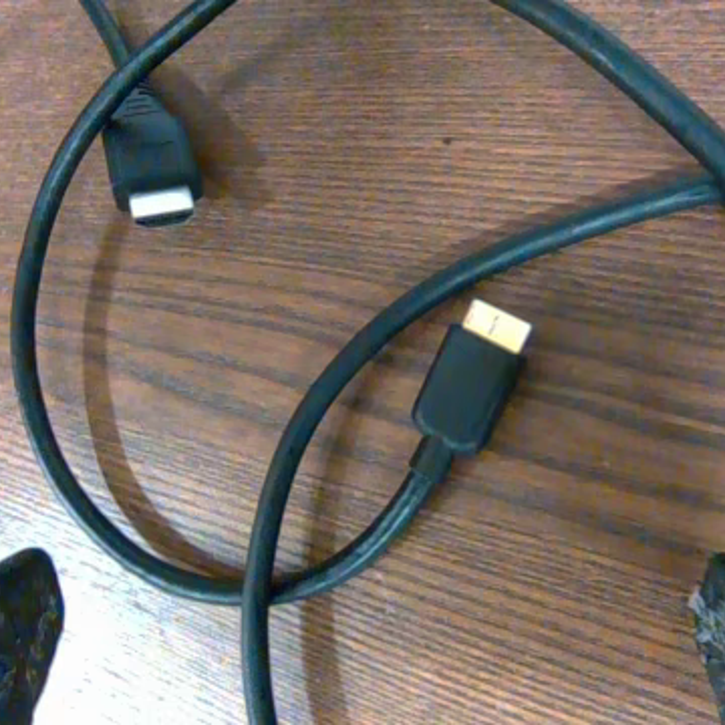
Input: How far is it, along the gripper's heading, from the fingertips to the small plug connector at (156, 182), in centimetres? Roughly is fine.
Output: 9
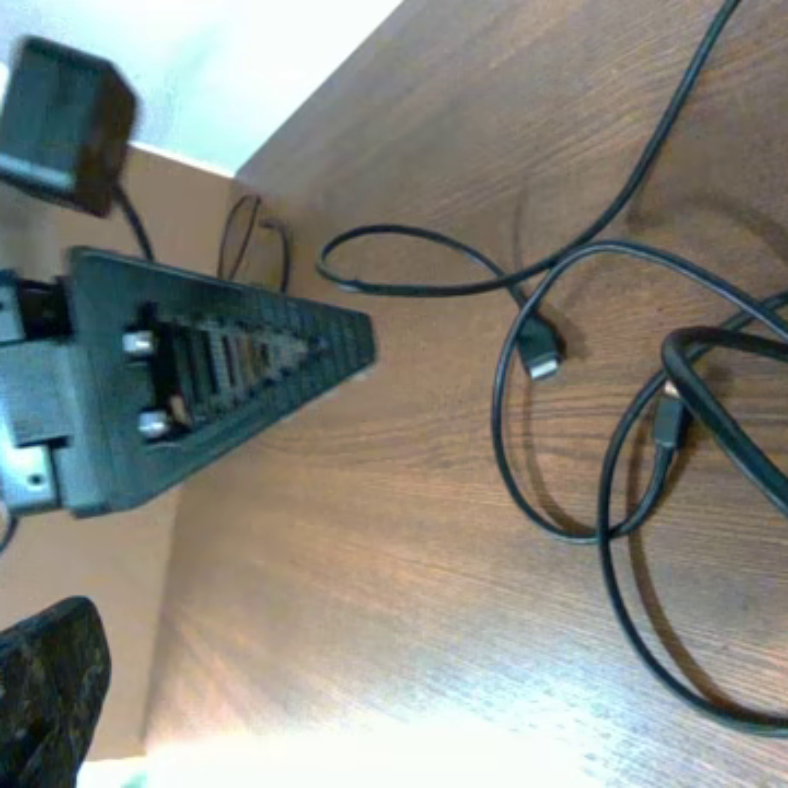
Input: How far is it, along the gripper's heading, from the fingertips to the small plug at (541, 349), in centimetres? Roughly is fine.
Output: 28
